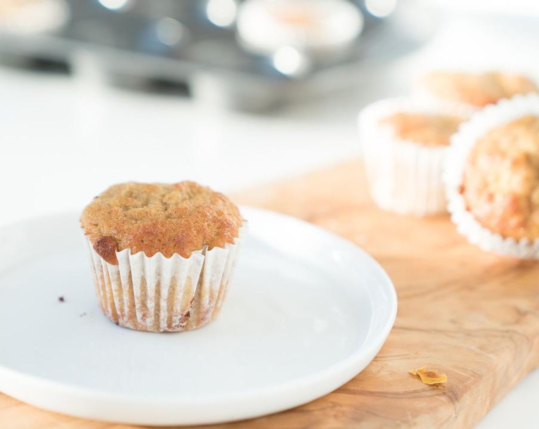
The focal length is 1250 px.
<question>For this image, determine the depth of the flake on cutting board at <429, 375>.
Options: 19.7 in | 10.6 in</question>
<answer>19.7 in</answer>
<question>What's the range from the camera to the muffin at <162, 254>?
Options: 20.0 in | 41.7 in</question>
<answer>20.0 in</answer>
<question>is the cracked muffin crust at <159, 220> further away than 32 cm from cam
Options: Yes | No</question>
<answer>Yes</answer>
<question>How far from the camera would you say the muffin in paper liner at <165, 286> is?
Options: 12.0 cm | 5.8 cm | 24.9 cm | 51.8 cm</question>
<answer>51.8 cm</answer>
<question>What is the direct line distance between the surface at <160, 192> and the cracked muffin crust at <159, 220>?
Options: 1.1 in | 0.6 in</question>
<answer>1.1 in</answer>
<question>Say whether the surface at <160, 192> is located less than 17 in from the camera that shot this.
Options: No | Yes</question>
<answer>No</answer>
